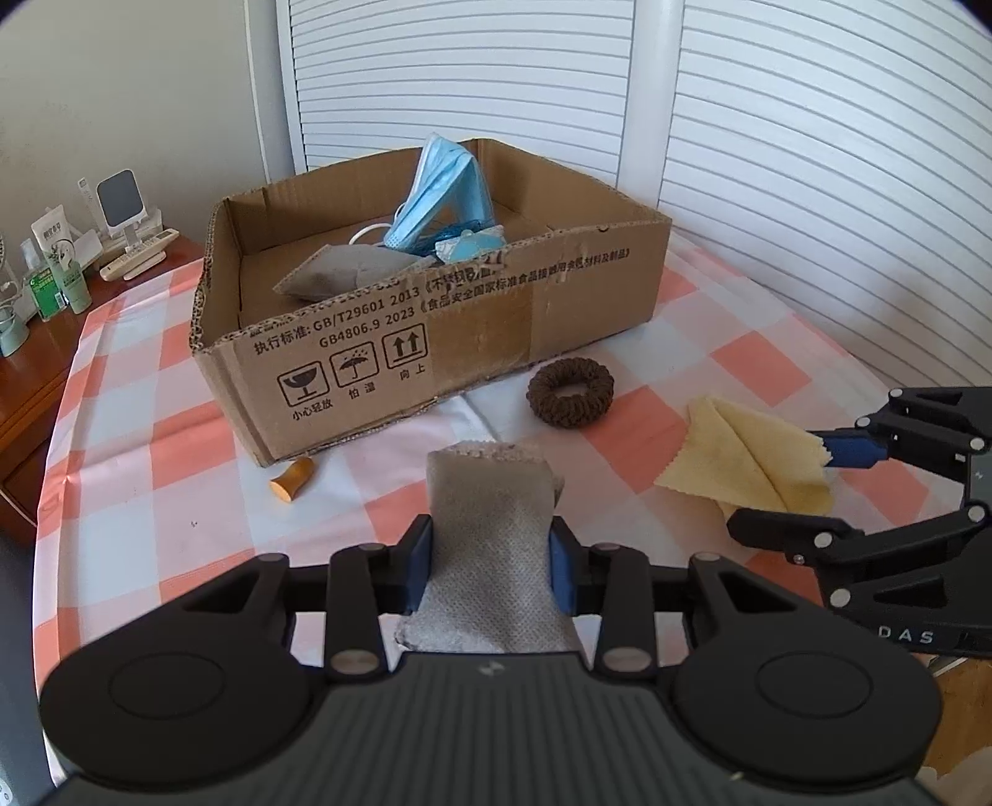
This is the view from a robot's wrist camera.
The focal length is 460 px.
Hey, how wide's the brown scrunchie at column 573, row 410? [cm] The brown scrunchie at column 573, row 410 is roughly 4.4 centimetres across.
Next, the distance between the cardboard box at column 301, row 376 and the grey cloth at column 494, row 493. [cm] The distance from the cardboard box at column 301, row 376 to the grey cloth at column 494, row 493 is 9.9 centimetres.
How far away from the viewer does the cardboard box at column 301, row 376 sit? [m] Along the camera's viewing axis, the cardboard box at column 301, row 376 is 0.185 metres out.
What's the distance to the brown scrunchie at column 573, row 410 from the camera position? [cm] The camera is separated from the brown scrunchie at column 573, row 410 by 22.5 centimetres.
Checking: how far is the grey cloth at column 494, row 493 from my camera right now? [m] The grey cloth at column 494, row 493 is at a depth of 0.150 metres.
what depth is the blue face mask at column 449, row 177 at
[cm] The blue face mask at column 449, row 177 has a depth from the camera of 28.2 centimetres.
